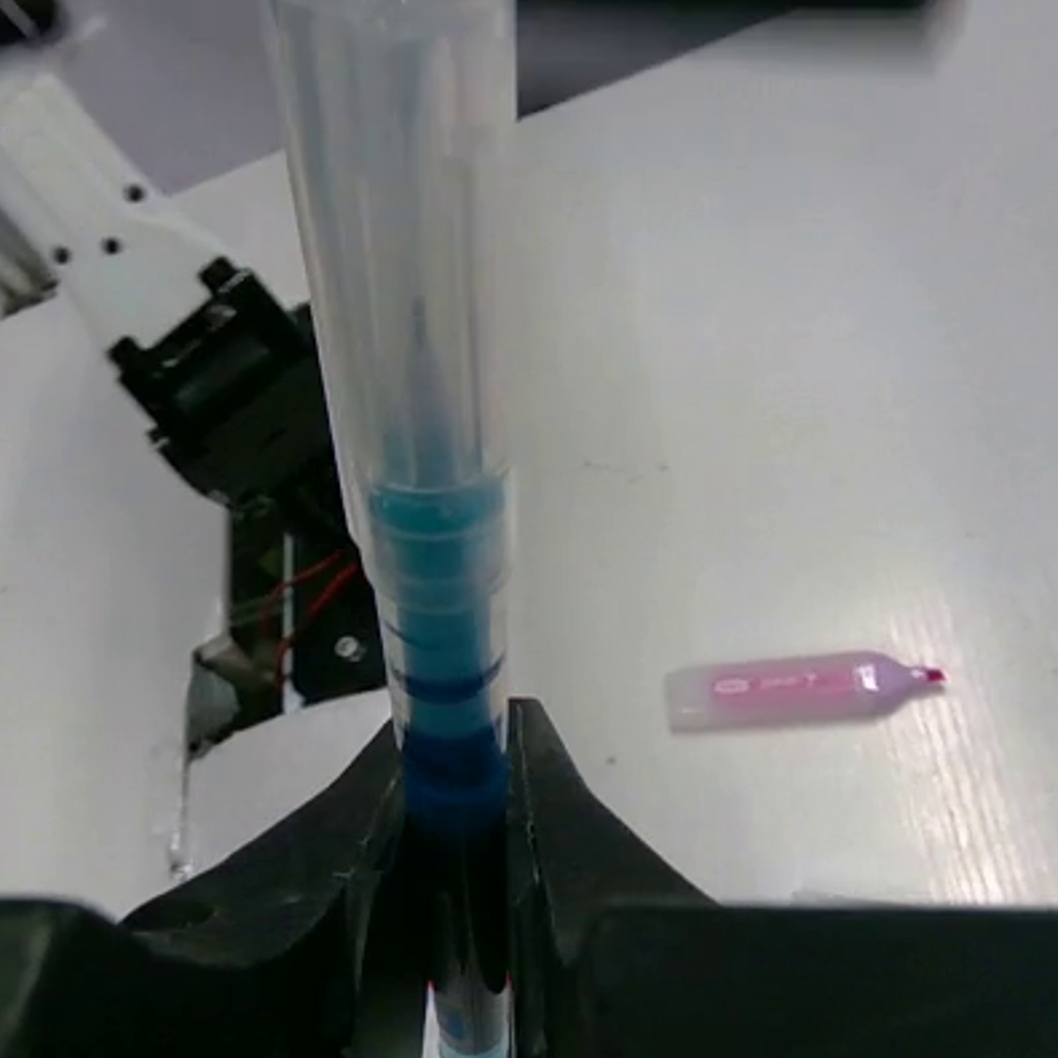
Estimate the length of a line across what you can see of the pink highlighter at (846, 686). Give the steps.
Actual size ≈ 10.4 cm
Edge pixels: (668, 702), (943, 678)
Size in pixels = sqrt((943 - 668)^2 + (702 - 678)^2) = 276 px
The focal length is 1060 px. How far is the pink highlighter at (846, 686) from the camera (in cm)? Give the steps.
Distance = focal length * actual size / size in pixels = 1060 * 10.4 / 276 = 39.9 cm
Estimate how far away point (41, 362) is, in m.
0.686
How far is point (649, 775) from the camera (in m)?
0.415
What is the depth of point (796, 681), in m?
0.399
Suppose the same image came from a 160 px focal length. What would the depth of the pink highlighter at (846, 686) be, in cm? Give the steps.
Distance = focal length * actual size / size in pixels = 160 * 10.4 / 276 = 6.0 cm
